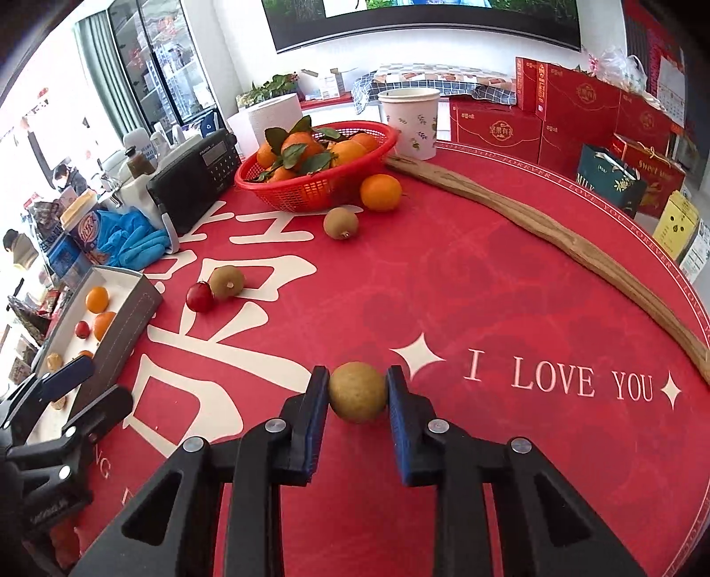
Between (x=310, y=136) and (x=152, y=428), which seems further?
(x=310, y=136)

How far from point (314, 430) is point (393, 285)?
11.9 cm

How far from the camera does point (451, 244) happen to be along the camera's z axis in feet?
0.633

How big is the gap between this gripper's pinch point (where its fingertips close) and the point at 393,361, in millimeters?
26

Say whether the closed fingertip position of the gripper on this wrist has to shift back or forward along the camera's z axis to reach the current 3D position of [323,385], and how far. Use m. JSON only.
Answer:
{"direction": "back", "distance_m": 0.026}

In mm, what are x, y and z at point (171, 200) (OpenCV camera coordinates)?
(-224, -124, 256)

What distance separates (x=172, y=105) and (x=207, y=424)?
2454 millimetres

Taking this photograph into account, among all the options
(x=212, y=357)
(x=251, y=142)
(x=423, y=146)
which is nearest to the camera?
(x=212, y=357)

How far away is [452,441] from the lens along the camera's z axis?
6.8 cm

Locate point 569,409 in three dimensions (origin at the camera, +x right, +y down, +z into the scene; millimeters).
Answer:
(113, 56, 106)

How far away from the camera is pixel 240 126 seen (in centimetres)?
31.3

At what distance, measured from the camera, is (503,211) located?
201 mm

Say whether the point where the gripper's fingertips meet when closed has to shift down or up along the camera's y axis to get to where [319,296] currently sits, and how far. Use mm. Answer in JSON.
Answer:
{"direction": "up", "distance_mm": 42}

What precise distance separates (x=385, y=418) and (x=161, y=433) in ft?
0.506

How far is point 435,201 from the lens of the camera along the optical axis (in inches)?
9.12

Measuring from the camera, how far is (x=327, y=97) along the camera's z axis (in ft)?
4.326

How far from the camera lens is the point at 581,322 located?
0.133 meters

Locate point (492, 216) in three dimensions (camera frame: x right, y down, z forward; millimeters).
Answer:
(115, -74, 206)

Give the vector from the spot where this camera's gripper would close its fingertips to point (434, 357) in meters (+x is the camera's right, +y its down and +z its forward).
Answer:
(0.041, -0.008, 0.014)

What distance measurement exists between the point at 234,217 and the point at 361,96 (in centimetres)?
131.8

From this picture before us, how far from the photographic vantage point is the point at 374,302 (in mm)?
174

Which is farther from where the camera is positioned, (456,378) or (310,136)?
(310,136)

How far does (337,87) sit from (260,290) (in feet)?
5.457

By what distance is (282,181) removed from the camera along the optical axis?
0.647 feet

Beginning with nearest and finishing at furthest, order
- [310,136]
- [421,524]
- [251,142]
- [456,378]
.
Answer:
[421,524], [456,378], [310,136], [251,142]

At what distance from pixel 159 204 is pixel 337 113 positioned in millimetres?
1470

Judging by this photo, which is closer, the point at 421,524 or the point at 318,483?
the point at 421,524
